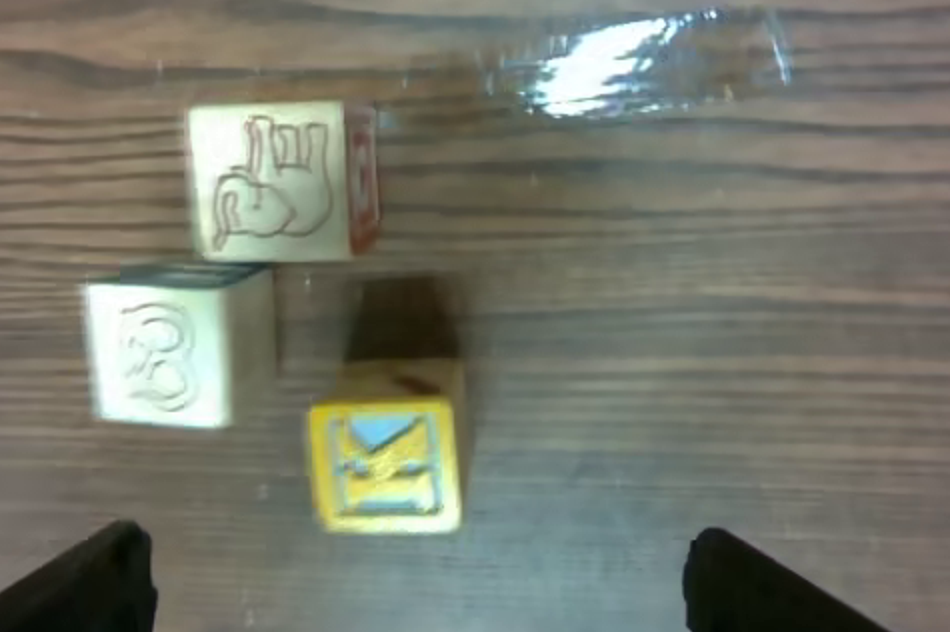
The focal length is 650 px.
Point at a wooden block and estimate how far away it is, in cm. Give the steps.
Pixel: (271, 181)
Edges: (188, 185), (374, 179)
Span in the image = sqrt((374 - 188)^2 + (185 - 179)^2) = 186 px
Physical span: about 3.7 cm
Depth = focal length * physical span / span in the image = 650 * 3.7 / 186 = 12.9 cm
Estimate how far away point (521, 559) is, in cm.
17.1
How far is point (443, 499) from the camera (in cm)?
13.5
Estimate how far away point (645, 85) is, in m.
0.140
